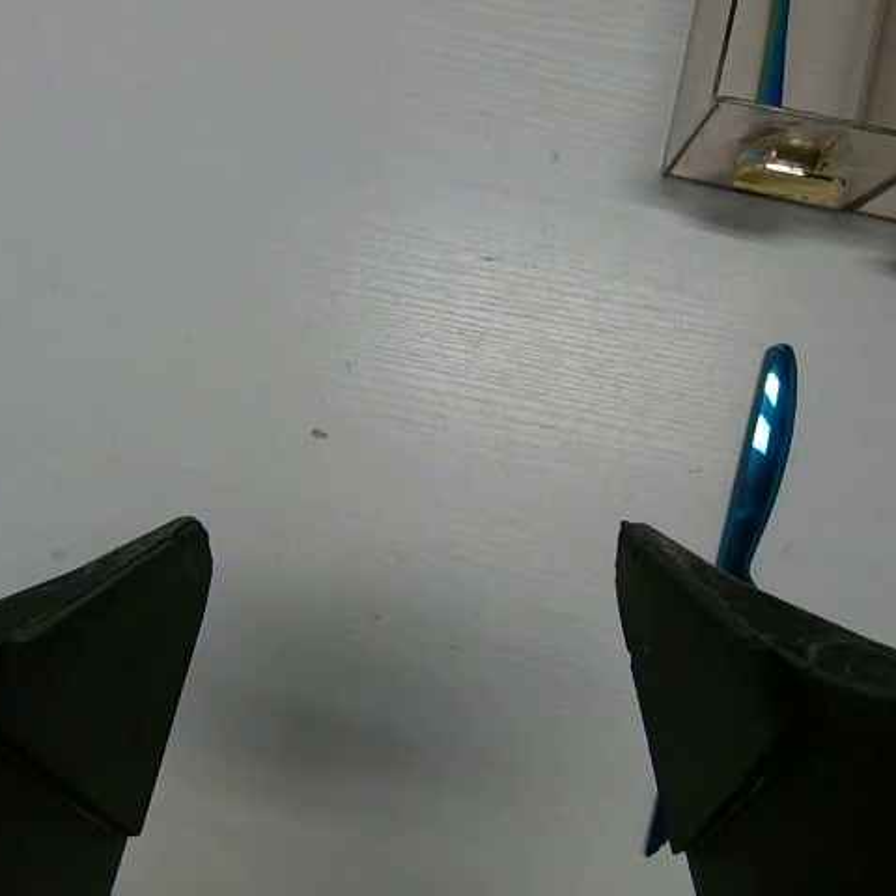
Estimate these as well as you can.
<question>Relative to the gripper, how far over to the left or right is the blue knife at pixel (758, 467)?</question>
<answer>right 13.8 centimetres</answer>
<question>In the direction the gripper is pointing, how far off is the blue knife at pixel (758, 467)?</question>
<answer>approx. 10.7 centimetres</answer>
